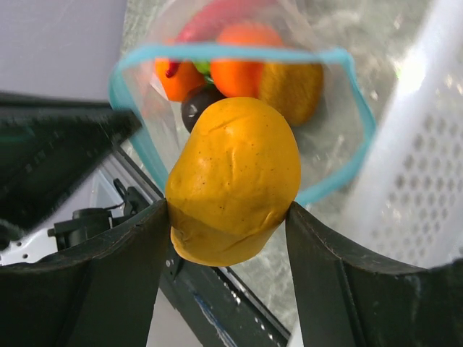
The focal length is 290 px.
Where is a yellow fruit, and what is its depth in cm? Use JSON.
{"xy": [234, 182], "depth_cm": 12.1}
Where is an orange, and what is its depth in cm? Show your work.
Pixel: (187, 79)
Edge pixels: (163, 85), (191, 63)
Apparent size = sqrt((191 - 163)^2 + (85 - 63)^2) = 36 px
True size ≈ 4.4 cm
Depth = focal length * true size / apparent size = 290 * 4.4 / 36 = 35.4 cm
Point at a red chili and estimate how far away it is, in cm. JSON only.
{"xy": [219, 14], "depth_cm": 27.1}
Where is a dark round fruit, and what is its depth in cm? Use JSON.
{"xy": [210, 95], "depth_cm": 29.6}
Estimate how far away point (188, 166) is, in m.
0.128
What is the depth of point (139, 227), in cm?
10.5
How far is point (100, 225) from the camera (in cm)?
41.0
